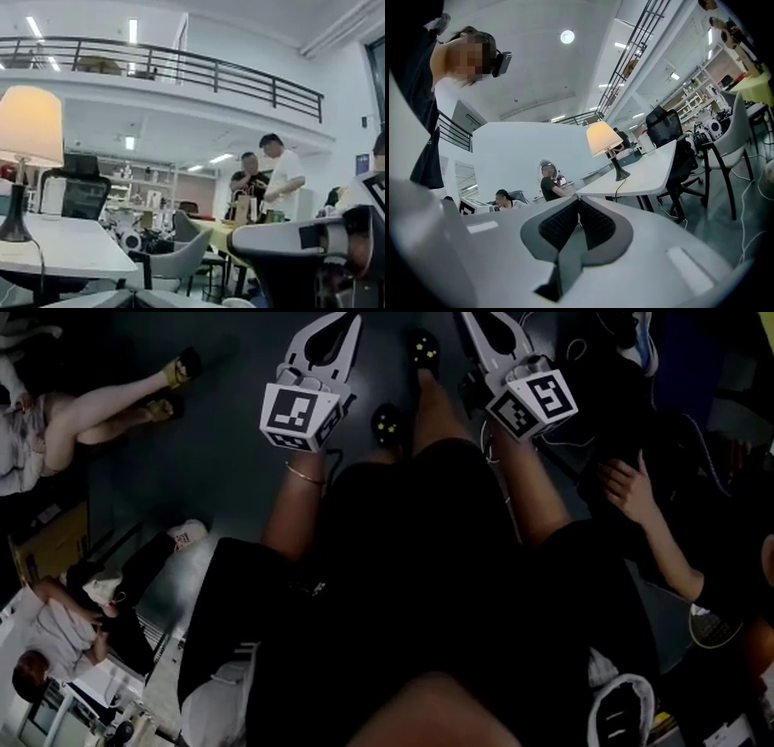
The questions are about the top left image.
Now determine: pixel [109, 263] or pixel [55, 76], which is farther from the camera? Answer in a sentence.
Pixel [55, 76] is further.
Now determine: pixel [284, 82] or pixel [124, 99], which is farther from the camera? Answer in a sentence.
Pixel [284, 82] is further.
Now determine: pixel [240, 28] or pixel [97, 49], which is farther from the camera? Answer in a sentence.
Pixel [240, 28] is further.
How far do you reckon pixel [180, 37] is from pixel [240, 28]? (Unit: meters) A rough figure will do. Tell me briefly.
About 1.3 m.
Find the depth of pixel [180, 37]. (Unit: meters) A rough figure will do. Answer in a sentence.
I'd estimate 4.3 m.
